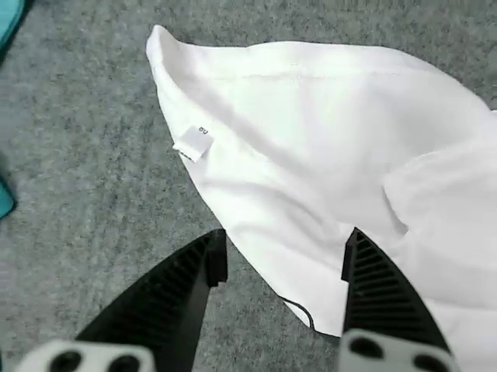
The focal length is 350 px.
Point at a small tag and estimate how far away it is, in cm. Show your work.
Pixel: (196, 141)
Endpoints: (183, 155), (206, 129)
Size in pixels = √((206 - 183)² + (155 - 129)²) = 35 px
Physical size ≈ 1.8 cm
Depth = focal length · physical size / size in pixels = 350 · 1.8 / 35 = 18.0 cm
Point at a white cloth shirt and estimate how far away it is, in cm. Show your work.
Pixel: (334, 139)
Endpoints: (310, 325), (337, 45)
Size in pixels = √((337 - 310)² + (325 - 45)²) = 281 px
Physical size ≈ 15.5 cm
Depth = focal length · physical size / size in pixels = 350 · 15.5 / 281 = 19.3 cm
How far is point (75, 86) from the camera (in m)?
0.194
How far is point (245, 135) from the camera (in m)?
0.187
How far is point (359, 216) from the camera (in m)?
0.185
